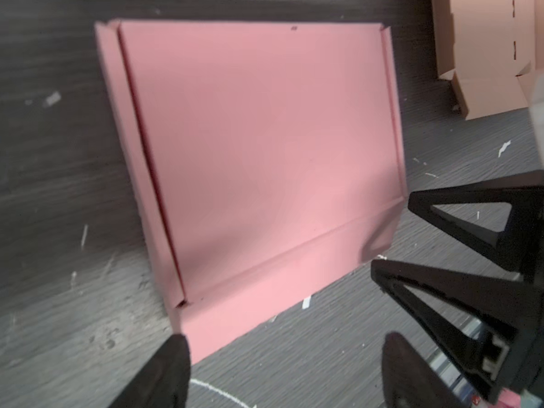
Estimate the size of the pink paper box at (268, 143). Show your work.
Physical size ≈ 13.1 cm
Edges: (239, 22), (306, 296)
Apparent size = √((306 - 239)² + (296 - 22)²) = 282 px
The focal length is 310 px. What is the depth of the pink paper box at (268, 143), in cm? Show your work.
Distance from the camera = focal length × physical size / apparent size = 310 × 13.1 / 282 = 14.4 cm
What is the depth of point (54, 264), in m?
0.134
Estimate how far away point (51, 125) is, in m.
0.132
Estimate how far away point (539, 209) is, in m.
0.176
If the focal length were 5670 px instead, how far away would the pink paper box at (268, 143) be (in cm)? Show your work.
Distance from the camera = focal length × physical size / apparent size = 5670 × 13.1 / 282 = 263.4 cm
